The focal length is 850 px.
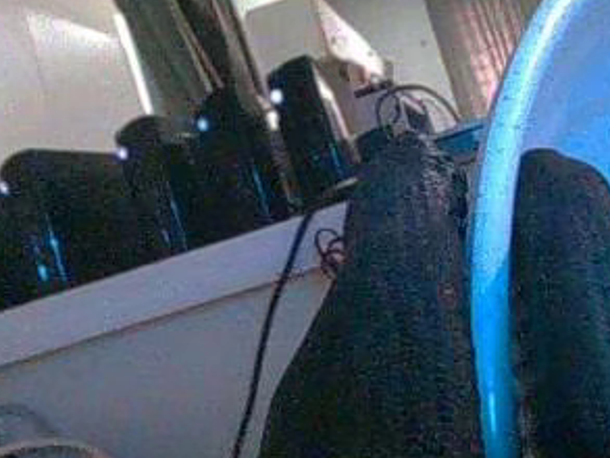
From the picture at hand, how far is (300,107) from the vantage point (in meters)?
0.612

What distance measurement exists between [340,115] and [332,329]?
1.897 ft

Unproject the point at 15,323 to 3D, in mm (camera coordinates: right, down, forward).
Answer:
(-195, 63, 609)

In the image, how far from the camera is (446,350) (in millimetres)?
64

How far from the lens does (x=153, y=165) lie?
649 millimetres

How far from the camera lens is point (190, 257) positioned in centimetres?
57.7

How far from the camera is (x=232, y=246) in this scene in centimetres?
56.9

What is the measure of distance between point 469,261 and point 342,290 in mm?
12

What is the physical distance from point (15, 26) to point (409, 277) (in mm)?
1032

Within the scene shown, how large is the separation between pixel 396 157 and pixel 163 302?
513 mm

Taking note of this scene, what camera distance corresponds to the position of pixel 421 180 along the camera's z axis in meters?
0.081

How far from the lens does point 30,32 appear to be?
3.394ft

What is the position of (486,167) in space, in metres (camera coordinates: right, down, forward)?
(0.017, -0.006, 0.079)

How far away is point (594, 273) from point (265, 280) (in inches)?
19.80

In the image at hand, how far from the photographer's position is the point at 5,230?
2.164ft

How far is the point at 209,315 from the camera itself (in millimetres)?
591

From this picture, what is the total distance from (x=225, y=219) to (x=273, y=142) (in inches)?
2.67

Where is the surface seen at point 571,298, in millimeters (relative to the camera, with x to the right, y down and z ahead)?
(21, 6, 66)
